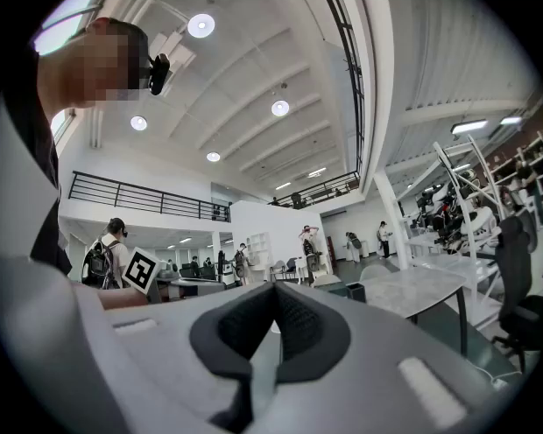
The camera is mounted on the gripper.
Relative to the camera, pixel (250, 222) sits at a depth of 576.1 centimetres.
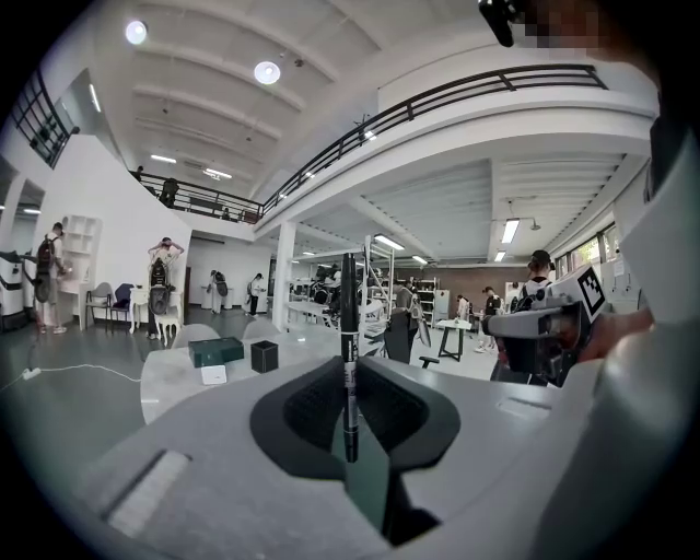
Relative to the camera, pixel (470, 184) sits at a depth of 192.0 centimetres.
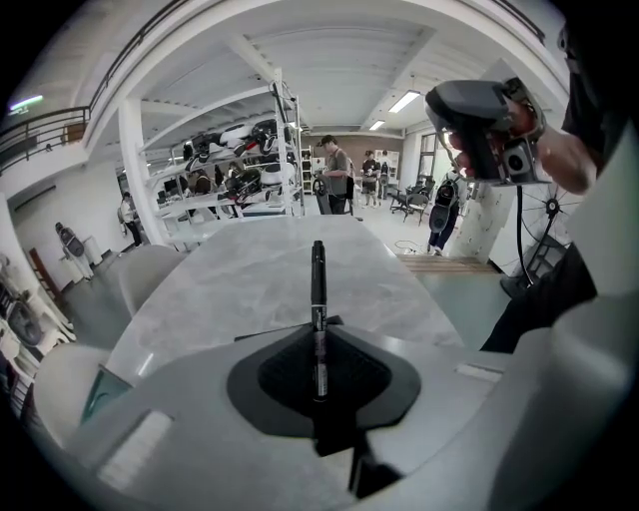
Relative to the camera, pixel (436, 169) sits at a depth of 362.7 centimetres.
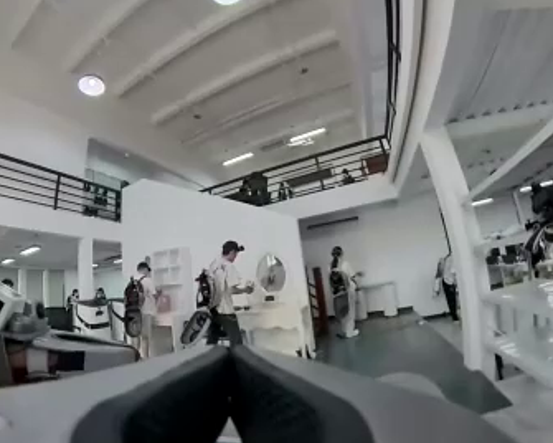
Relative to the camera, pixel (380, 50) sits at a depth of 469.4 centimetres.
